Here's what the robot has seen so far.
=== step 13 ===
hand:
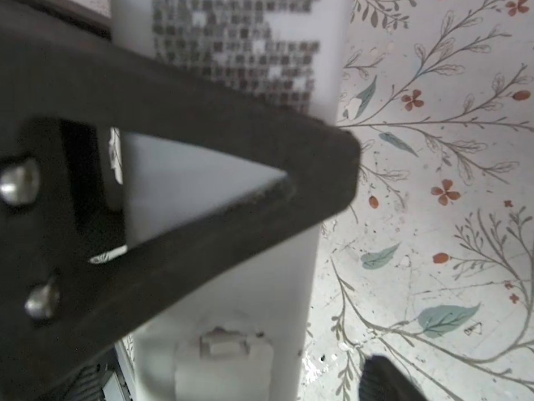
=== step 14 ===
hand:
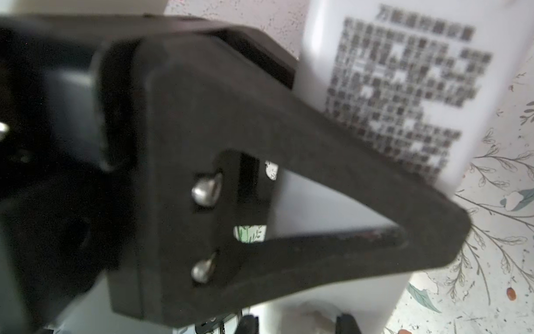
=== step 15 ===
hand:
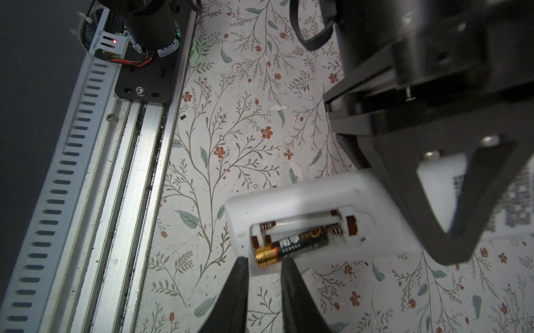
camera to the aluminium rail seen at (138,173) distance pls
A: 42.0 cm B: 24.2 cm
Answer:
B
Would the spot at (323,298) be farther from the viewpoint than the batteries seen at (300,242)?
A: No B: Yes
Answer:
B
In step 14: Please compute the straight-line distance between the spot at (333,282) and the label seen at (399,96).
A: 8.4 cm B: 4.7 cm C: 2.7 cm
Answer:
B
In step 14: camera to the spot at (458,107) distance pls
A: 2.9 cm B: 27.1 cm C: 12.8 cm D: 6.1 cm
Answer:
D
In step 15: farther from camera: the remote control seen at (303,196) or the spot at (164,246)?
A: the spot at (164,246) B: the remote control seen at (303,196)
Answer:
A
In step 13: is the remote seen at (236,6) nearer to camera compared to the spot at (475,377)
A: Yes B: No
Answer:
A
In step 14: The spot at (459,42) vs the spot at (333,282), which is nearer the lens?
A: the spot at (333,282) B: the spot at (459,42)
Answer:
B
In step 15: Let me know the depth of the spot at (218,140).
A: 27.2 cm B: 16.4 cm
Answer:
A
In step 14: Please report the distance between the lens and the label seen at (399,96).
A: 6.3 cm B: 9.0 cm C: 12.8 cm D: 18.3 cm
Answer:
A
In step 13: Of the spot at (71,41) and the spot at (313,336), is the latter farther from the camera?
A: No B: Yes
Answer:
B
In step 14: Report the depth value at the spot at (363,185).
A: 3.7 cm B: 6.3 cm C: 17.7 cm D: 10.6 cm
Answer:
B
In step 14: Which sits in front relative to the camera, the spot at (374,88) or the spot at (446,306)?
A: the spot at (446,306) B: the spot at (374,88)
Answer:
B
